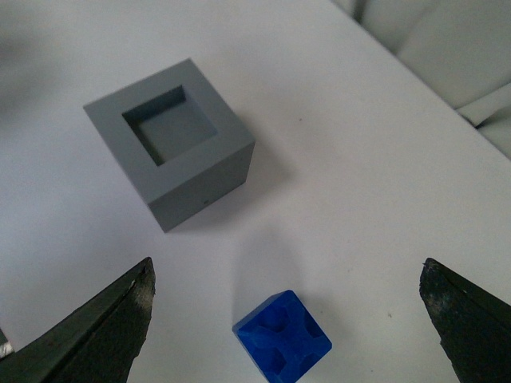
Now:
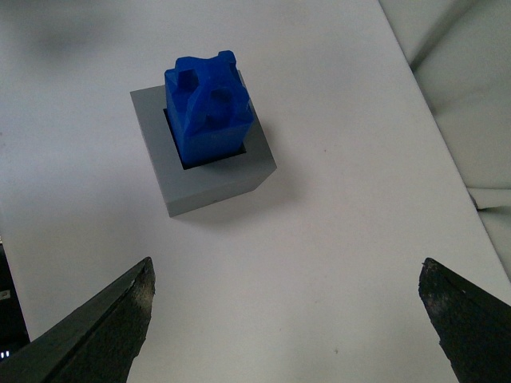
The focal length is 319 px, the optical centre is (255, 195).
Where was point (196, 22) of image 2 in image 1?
[134, 45]
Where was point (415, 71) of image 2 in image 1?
[360, 22]
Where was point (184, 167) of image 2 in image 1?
[158, 164]
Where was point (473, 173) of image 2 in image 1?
[455, 92]
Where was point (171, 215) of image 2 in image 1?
[165, 231]
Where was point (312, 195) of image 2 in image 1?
[304, 165]
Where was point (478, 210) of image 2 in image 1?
[478, 127]
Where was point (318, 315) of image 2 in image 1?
[356, 283]
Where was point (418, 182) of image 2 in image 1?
[405, 120]
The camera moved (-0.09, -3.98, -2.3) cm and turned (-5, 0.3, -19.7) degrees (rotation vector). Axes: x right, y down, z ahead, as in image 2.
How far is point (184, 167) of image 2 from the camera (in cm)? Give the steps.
Match in image 1: (158, 164)
Lens distortion: small
With the camera's turn undone = (158, 164) rotated by (5, -0.3, 19.7) degrees = (176, 104)
Shift in y = 104 - 167 = -63 px
Pixels from centre = 104 - 195 = -91 px
Depth = (focal length * move down - pixels from centre * move ahead) / shift = (319 * (-3.98) - (-91) * (-2.3)) / (-63) = (-1269.62 - 209.3) / (-63) = -1478.92 / (-63) = 23.5 cm
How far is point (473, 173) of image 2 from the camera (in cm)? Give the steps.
Match in image 1: (455, 92)
Lens distortion: small
With the camera's turn undone = (455, 92) rotated by (5, -0.3, 19.7) degrees = (485, 137)
Shift in y = 137 - 173 = -36 px
Pixels from centre = 137 - 195 = -58 px
Depth = (focal length * move down - pixels from centre * move ahead) / shift = (319 * (-3.98) - (-58) * (-2.3)) / (-36) = (-1269.62 - 133.4) / (-36) = -1403.02 / (-36) = 39.0 cm
